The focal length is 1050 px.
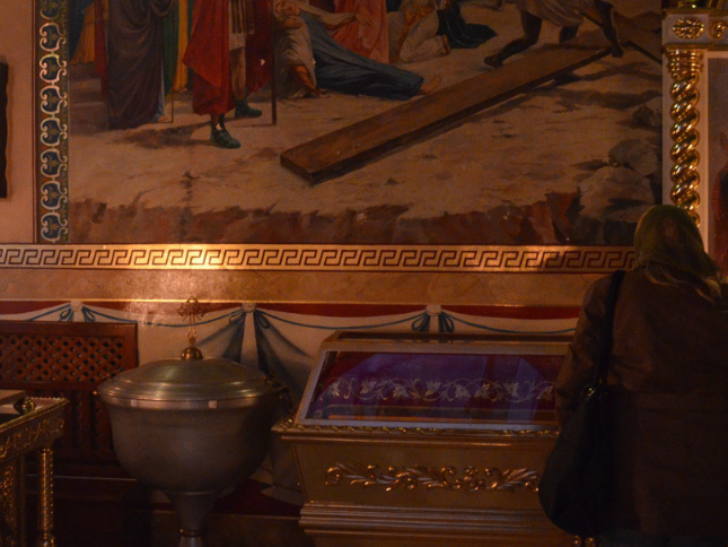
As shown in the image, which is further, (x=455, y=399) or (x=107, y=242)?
(x=107, y=242)

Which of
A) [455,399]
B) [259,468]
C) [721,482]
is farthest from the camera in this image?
[259,468]

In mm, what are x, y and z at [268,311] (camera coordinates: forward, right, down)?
(5240, -484, 189)

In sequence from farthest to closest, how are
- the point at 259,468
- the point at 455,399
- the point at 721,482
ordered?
the point at 259,468 > the point at 455,399 > the point at 721,482

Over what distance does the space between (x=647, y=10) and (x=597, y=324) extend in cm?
241

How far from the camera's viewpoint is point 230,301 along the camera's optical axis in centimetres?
527

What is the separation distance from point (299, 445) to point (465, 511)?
716 millimetres

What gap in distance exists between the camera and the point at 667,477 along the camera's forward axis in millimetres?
3112

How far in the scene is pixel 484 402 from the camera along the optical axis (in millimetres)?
4352

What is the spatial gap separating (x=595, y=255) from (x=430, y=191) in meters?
0.84

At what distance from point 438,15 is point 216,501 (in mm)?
2584

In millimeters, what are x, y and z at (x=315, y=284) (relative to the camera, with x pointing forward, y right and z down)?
(5219, -245, 52)

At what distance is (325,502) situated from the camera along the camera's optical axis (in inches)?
173

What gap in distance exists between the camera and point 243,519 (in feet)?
17.4

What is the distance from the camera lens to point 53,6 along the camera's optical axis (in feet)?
17.5

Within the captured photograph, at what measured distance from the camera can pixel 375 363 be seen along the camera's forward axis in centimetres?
457

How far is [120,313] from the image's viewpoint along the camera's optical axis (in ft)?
17.5

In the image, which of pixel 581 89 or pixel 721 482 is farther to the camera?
pixel 581 89

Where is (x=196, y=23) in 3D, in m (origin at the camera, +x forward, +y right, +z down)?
(5.28, -0.86, -1.29)

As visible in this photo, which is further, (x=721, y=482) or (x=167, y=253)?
(x=167, y=253)

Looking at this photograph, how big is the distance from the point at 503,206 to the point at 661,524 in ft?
7.54

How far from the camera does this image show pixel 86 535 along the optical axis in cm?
501

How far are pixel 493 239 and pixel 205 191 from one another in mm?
1464
